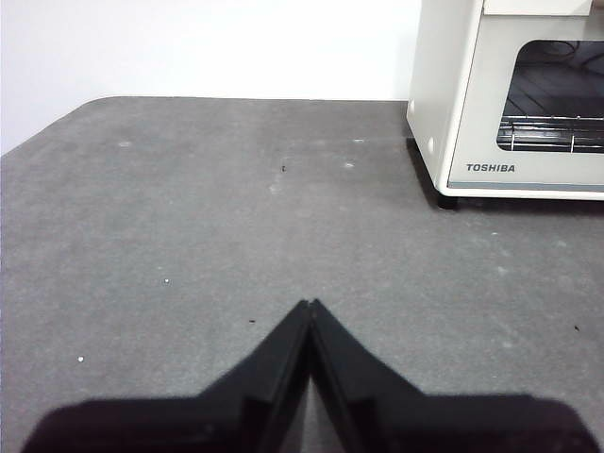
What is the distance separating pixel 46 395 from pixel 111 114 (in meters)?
0.50

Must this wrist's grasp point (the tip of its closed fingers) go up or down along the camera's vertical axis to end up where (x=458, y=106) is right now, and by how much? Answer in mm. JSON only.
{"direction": "up", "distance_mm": 127}

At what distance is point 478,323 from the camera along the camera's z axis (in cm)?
28.9

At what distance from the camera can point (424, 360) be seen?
262 millimetres

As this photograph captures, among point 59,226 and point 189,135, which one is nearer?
point 59,226

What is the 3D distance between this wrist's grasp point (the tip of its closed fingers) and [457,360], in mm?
173

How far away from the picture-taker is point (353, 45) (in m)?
0.66

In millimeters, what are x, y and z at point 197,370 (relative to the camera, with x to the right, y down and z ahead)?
(-66, 85, 255)

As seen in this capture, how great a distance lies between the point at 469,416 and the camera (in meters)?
0.05

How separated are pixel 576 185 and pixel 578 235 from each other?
0.04m

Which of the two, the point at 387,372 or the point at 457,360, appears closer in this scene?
the point at 387,372

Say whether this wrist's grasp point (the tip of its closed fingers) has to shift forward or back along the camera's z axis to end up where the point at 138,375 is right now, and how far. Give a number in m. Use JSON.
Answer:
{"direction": "forward", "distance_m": 0.129}

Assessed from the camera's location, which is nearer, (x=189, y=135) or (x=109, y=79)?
(x=189, y=135)

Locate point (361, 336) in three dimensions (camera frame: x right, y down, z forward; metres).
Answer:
(0.034, 0.071, 0.278)

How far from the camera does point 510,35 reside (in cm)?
31.1

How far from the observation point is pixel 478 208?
16.41 inches

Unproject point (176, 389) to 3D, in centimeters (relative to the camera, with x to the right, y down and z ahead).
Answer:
(-7.5, 9.2, 24.4)

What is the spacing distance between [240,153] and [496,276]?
0.33m

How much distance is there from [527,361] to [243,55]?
23.18 inches

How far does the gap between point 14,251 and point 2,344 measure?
110 mm

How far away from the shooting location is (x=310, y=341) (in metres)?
0.11

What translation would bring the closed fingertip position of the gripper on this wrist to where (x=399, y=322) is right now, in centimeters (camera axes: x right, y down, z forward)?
(6.0, 3.4, 16.6)

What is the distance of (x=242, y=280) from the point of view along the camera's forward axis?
0.32 m

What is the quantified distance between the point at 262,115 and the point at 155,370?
45.9cm

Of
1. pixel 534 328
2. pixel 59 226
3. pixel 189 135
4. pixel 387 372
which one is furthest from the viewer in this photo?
pixel 189 135

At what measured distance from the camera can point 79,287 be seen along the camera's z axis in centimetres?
31.7

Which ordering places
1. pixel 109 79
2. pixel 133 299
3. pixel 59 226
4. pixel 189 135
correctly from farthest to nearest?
pixel 109 79 → pixel 189 135 → pixel 59 226 → pixel 133 299
